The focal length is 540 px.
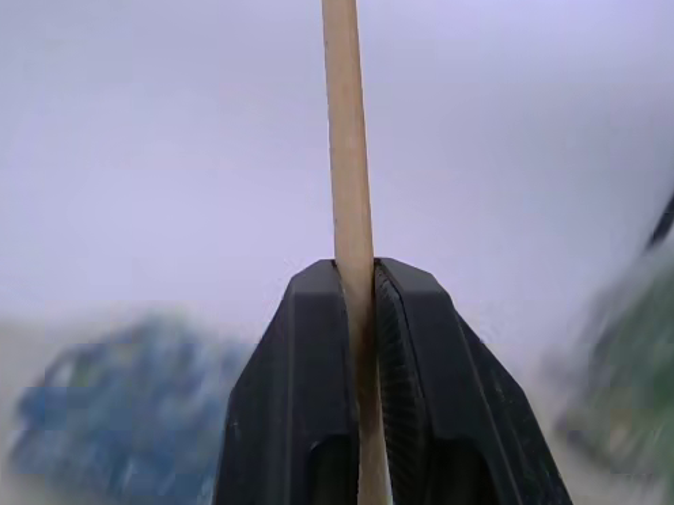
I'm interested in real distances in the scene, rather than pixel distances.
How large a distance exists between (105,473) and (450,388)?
32.8 centimetres

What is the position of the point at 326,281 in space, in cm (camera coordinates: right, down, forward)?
(-0.2, 0.4, 8.1)

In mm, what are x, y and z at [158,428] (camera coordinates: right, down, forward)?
(-112, 110, 331)

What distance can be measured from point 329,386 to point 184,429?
299mm

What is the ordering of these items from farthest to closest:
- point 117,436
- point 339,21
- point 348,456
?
1. point 117,436
2. point 339,21
3. point 348,456

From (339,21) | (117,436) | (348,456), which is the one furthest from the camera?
(117,436)

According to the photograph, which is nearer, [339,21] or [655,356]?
[339,21]

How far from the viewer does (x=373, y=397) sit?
0.09 metres

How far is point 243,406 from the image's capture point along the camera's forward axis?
0.209 feet

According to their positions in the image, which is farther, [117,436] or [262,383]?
[117,436]

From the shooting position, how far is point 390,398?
0.08 m

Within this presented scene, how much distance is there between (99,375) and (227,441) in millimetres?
324

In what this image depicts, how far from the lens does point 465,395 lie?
0.213 ft

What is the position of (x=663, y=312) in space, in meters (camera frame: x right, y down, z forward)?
(0.242, 0.045, 0.411)

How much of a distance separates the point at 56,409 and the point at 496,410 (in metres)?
0.35

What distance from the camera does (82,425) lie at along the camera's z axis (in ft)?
1.11

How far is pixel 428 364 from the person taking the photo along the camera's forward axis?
68mm

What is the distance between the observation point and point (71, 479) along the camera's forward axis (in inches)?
12.57

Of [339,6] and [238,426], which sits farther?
[339,6]

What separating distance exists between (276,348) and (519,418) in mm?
31

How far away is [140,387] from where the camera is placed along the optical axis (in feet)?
1.11

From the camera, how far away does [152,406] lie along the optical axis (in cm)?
33.5
